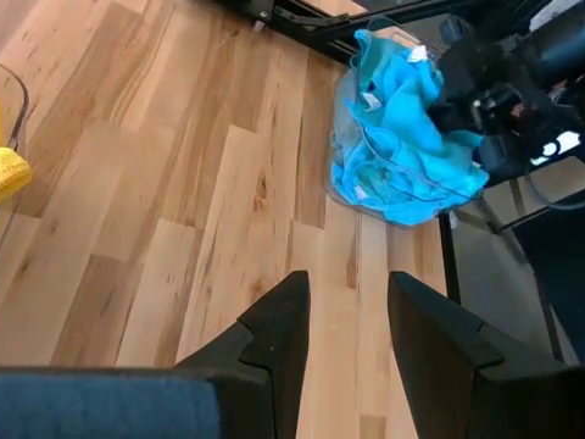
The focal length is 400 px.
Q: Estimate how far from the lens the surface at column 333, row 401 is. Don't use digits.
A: Thirty-seven centimetres.
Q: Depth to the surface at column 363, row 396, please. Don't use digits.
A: Thirty-nine centimetres.
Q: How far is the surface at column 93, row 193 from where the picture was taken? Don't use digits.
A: Thirty-seven centimetres.
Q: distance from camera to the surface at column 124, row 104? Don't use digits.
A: Forty-two centimetres.
